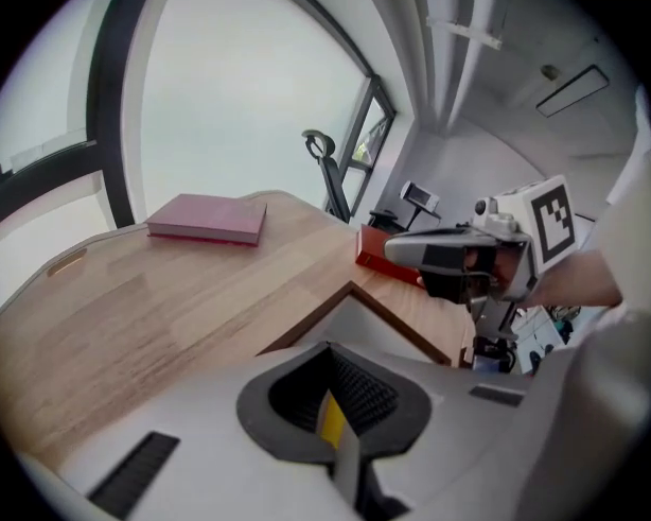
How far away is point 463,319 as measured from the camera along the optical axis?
1.013 ft

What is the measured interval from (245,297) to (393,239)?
0.675ft

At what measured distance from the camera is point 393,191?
2.608 m

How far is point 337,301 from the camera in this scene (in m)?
0.142

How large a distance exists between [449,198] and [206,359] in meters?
3.233

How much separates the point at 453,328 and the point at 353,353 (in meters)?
0.340

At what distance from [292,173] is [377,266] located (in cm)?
105.7

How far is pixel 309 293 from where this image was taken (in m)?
0.254

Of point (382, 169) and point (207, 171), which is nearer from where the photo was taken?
point (207, 171)

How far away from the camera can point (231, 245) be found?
28.1cm

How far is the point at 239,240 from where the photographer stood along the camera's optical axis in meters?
0.283

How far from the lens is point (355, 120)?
1.233 metres

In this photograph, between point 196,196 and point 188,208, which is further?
point 196,196

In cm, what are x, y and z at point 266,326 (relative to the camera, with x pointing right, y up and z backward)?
(-7.6, -8.5, -18.9)

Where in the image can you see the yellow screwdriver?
(329, 418)

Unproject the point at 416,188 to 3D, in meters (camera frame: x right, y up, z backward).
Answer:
(1.232, 0.990, -1.906)

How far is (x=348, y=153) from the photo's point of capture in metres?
1.411

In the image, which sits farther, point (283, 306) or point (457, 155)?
point (457, 155)
